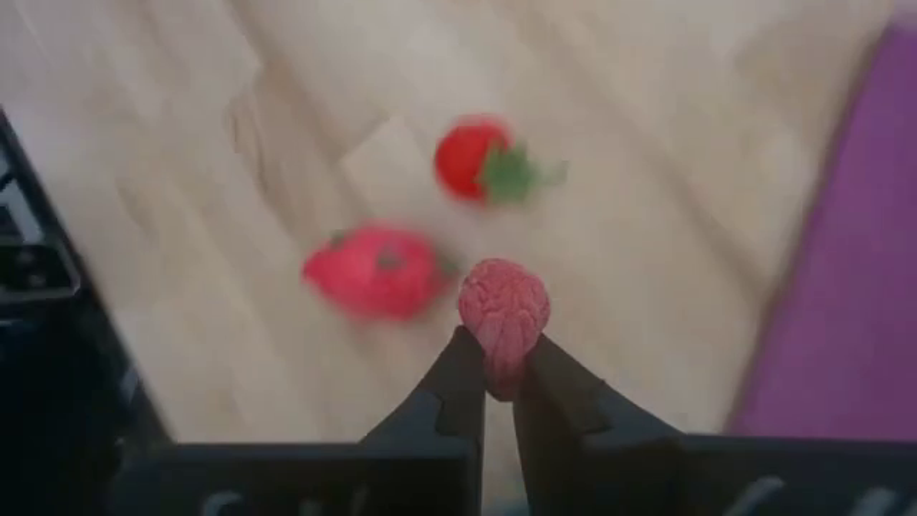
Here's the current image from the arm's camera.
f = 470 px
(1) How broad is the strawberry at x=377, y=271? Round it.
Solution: Looks like 5 cm.
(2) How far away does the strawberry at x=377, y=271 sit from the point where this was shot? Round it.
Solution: That's 21 cm.
